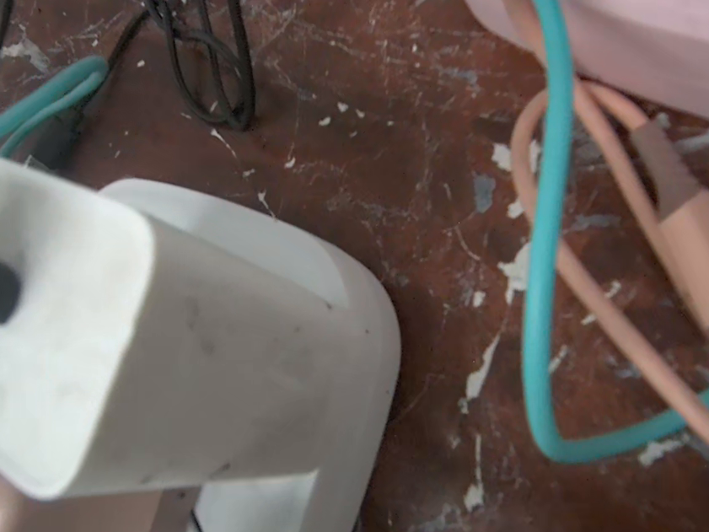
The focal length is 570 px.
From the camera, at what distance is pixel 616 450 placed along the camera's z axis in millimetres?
102

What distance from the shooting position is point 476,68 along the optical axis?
0.144 meters

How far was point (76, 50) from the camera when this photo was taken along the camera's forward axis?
22.0 cm

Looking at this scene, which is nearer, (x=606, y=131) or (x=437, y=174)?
(x=606, y=131)

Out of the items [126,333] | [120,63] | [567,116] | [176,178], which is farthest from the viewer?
[120,63]

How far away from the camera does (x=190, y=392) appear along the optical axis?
0.070 meters

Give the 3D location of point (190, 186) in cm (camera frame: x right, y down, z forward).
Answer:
(-5.3, -2.3, 17.8)

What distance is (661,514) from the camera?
0.358 feet

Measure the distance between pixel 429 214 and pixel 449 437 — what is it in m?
0.049

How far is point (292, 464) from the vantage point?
3.85 inches

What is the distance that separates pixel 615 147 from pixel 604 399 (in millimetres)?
47

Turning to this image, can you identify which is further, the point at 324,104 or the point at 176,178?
the point at 176,178

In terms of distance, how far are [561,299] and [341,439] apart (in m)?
0.054

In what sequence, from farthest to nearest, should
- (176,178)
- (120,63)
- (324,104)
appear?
1. (120,63)
2. (176,178)
3. (324,104)

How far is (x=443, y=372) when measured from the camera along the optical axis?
0.132 meters

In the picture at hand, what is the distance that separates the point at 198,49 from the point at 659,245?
0.150m

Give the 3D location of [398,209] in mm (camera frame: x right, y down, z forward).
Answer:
(10, -13, 145)

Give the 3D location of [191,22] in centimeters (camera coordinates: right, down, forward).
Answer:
(-5.7, -7.8, 19.4)

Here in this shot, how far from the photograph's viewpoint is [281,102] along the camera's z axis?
0.555 ft

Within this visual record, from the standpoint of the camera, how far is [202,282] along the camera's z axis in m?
0.067

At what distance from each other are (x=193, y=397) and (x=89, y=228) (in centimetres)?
2.3

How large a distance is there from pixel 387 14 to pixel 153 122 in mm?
86

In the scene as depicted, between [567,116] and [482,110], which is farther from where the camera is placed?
[482,110]
